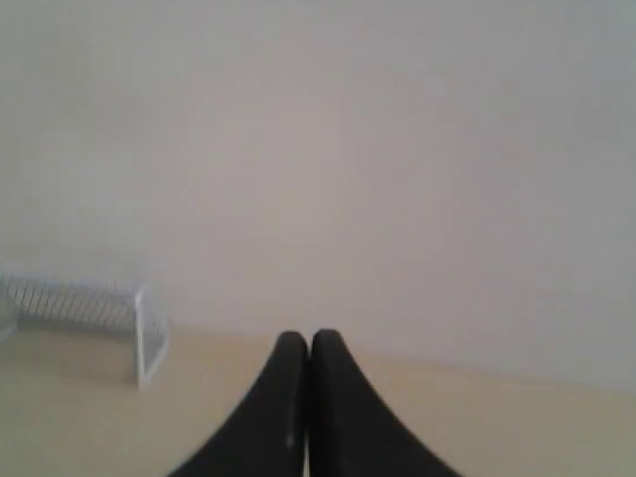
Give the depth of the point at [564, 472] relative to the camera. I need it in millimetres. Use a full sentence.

From the viewpoint of this photo, the point at [564, 472] is 576 mm away.

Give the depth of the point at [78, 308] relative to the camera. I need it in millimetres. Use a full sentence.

From the viewpoint of this photo, the point at [78, 308] is 715 mm away.

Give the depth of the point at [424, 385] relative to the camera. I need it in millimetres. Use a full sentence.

From the viewpoint of this photo, the point at [424, 385] is 685 mm away.

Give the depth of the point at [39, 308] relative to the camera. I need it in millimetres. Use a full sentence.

From the viewpoint of this photo, the point at [39, 308] is 721 mm away.

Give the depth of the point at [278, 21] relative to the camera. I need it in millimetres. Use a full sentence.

From the viewpoint of this photo, the point at [278, 21] is 551 mm away.

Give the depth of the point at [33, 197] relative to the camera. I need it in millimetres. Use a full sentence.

From the viewpoint of this photo, the point at [33, 197] is 675 mm away.

